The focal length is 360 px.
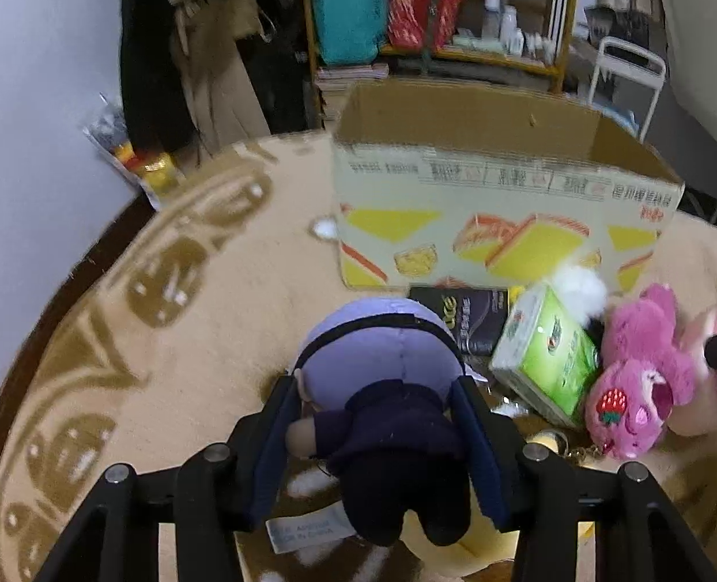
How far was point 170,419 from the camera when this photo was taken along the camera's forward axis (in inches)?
7.95

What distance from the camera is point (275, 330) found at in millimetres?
240

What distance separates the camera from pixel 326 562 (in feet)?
0.486

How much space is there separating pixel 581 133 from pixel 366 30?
2.290ft

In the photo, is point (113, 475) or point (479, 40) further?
point (479, 40)

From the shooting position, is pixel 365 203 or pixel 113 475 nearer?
pixel 113 475

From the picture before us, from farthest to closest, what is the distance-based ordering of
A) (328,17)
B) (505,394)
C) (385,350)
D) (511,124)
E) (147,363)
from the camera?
(328,17) → (511,124) → (147,363) → (505,394) → (385,350)

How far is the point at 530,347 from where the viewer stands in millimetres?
160

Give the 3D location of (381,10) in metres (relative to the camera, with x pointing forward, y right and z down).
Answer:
(0.683, 0.047, -0.701)

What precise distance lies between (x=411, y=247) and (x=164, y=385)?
0.646 ft

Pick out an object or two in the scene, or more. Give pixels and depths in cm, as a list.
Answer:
- doll [381,412]: 9.4 cm

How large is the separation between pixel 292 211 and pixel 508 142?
8.50 inches

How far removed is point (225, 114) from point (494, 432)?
1.053 m

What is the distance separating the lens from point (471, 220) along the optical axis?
0.669ft

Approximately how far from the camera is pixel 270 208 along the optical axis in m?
0.334

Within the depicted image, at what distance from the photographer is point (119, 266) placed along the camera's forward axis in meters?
0.331

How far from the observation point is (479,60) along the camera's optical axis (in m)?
0.753

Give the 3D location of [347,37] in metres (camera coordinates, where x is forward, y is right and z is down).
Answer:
(0.734, -0.035, -0.642)
